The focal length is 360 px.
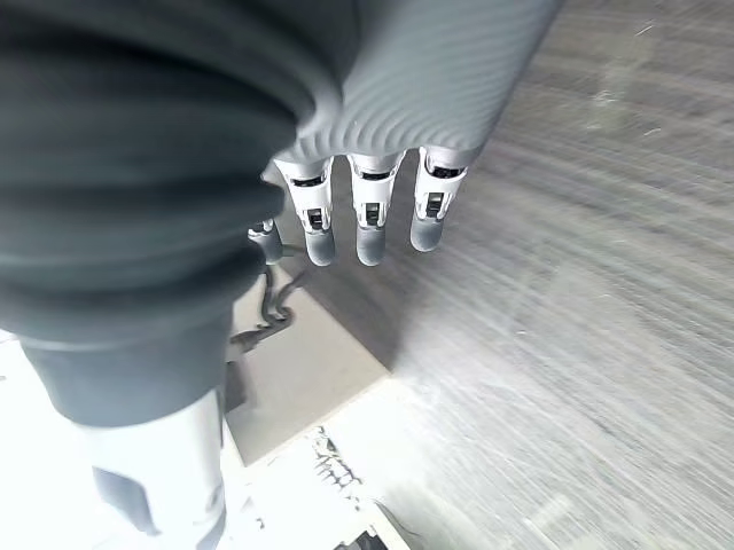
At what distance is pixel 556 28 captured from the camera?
21.69 inches

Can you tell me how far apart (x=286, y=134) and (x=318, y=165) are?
8.5 centimetres

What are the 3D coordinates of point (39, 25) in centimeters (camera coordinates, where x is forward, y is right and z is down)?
(4.6, -4.0, -3.5)

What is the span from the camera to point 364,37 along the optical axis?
7.1cm

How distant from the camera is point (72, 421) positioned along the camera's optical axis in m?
0.09

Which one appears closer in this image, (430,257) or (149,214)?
(149,214)

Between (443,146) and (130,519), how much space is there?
0.517 feet

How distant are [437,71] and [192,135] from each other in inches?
2.27

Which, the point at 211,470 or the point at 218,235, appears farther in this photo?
the point at 211,470

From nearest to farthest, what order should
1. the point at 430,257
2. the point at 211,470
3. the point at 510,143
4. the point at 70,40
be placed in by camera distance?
the point at 70,40 < the point at 211,470 < the point at 510,143 < the point at 430,257

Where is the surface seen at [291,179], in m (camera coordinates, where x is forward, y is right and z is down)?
(0.165, -0.026, -0.052)

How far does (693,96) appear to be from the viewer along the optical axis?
18.28 inches

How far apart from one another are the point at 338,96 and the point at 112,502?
126 millimetres

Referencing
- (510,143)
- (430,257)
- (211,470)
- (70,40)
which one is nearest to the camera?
(70,40)

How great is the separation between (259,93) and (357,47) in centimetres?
2.5

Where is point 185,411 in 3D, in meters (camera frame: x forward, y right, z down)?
(0.089, -0.040, 0.029)

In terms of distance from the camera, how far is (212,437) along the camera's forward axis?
0.336 ft

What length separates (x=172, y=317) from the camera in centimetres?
7.6

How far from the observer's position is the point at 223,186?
63 mm

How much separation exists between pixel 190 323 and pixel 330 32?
63mm

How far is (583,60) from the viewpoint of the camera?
0.54 meters

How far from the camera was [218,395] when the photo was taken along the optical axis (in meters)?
0.10

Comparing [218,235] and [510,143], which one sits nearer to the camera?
[218,235]
